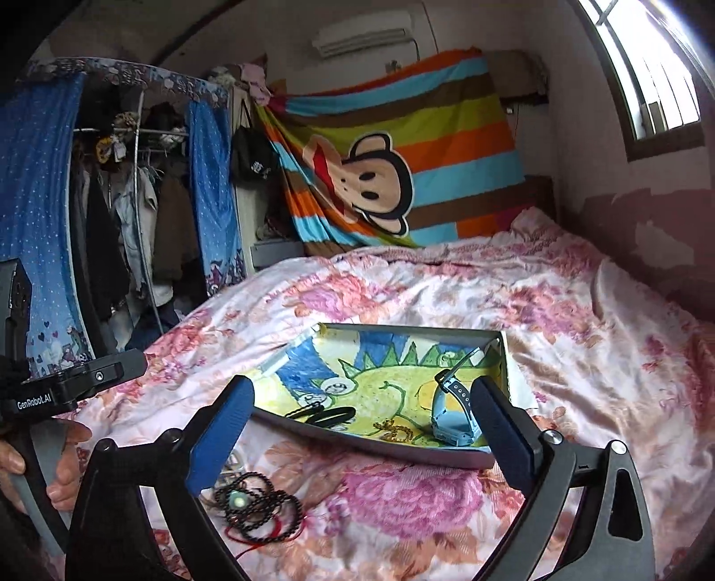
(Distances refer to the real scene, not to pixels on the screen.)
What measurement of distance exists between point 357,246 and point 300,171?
56.8 cm

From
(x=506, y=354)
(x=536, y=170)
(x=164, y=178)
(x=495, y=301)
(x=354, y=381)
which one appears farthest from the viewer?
(x=536, y=170)

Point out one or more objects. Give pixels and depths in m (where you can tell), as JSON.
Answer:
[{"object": "thin gold chain", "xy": [396, 430]}, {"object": "blue-and-yellow crayon drawing", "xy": [368, 393], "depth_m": 0.367}, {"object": "light blue wristwatch", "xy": [452, 424], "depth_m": 0.258}, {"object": "pink floral bedspread", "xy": [558, 313], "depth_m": 0.546}]

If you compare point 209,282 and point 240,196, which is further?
point 240,196

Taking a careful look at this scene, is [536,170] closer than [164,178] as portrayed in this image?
No

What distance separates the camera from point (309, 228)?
1396 millimetres

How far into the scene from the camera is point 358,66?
1.586m

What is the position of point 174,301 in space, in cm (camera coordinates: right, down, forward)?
(-94.9, 0.3, 117.9)

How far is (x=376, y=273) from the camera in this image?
1.036 metres

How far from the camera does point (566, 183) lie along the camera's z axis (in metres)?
1.237

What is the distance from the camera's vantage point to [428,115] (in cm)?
138.9

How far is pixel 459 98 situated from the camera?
51.72 inches

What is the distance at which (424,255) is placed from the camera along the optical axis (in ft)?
4.503

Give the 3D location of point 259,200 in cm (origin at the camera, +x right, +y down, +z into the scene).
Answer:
(-64.2, -65.0, 160.6)

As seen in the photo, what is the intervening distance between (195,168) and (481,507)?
152.2 cm

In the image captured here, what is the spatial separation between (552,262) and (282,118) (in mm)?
1755

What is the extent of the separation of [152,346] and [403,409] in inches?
21.54

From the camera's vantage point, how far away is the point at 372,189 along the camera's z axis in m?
1.598
